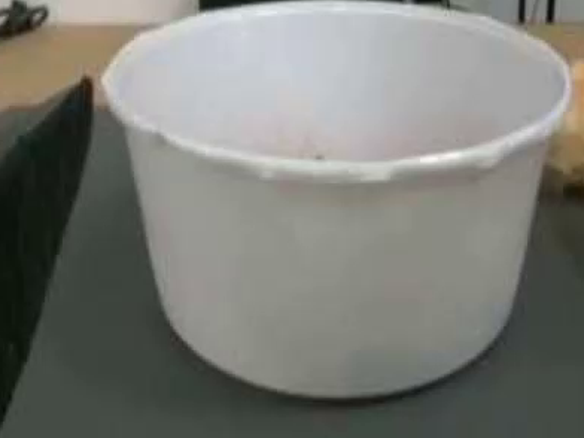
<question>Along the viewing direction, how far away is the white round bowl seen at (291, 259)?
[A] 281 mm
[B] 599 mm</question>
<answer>[A]</answer>
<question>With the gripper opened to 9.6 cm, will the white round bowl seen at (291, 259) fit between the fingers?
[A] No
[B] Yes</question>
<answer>[A]</answer>
